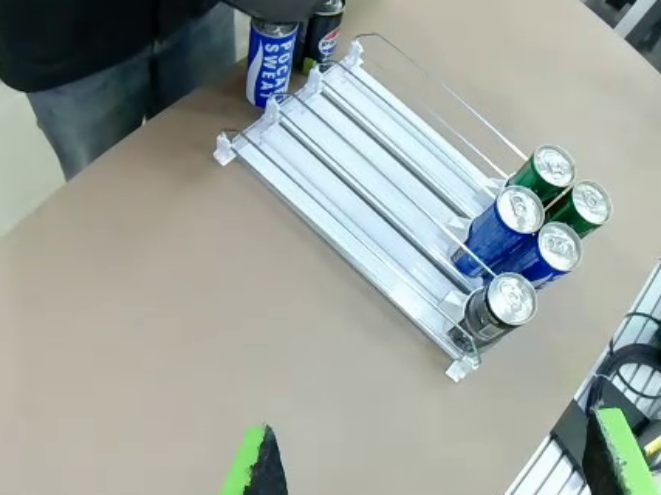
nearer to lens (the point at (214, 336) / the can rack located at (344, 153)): The point at (214, 336)
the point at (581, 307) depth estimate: 656 mm
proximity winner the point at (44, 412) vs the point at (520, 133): The point at (44, 412)
